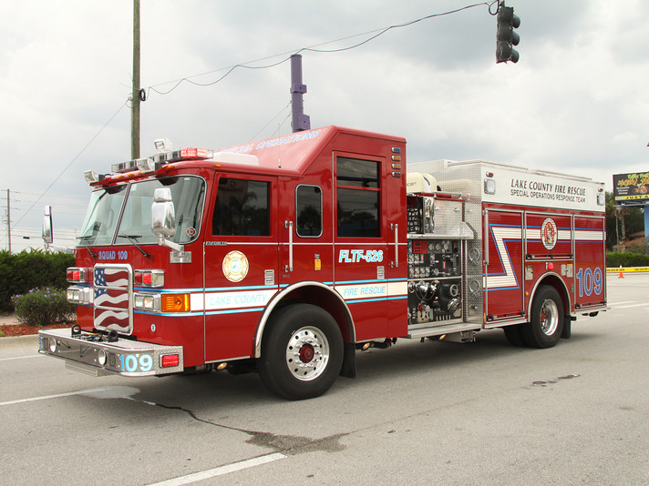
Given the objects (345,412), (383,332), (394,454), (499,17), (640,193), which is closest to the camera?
(394,454)

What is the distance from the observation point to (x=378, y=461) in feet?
15.3

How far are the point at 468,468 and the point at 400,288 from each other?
10.9 feet

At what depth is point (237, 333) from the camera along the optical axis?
240 inches

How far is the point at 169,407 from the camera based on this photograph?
257 inches

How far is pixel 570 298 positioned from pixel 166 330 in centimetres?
761

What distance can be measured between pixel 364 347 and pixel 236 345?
196 centimetres

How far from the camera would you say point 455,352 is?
32.5ft

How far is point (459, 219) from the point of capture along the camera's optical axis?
9051mm

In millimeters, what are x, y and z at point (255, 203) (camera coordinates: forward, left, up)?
(6307, 713, 411)

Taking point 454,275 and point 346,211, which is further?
point 454,275

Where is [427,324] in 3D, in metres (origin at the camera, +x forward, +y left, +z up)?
(8.44, -1.45, -1.14)

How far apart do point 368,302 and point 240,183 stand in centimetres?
219

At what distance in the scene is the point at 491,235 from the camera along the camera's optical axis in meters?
9.11

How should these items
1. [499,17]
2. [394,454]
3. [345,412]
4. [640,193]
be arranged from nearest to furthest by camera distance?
[394,454], [345,412], [499,17], [640,193]

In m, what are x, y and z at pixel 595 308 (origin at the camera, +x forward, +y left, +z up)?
(11.31, -5.10, -1.24)

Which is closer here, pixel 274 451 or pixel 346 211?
pixel 274 451

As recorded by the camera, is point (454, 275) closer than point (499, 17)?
Yes

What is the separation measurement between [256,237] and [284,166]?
1102 mm

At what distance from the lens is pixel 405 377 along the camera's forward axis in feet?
26.1

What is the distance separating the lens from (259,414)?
612 cm

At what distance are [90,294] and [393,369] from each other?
13.7ft

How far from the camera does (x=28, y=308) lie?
12.3 m
